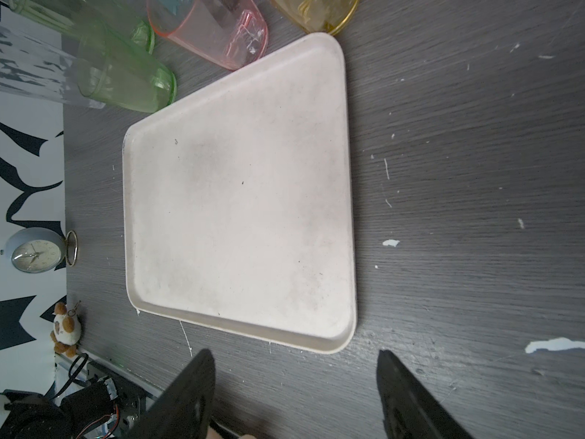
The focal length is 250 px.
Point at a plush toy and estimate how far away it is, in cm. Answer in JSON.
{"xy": [66, 334], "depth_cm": 48.5}
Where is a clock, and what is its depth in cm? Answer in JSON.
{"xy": [34, 250], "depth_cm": 48.6}
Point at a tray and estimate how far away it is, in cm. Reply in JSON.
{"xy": [239, 198], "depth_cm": 28.3}
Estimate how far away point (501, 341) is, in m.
0.164
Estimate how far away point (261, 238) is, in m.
0.267
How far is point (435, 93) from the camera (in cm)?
18.5
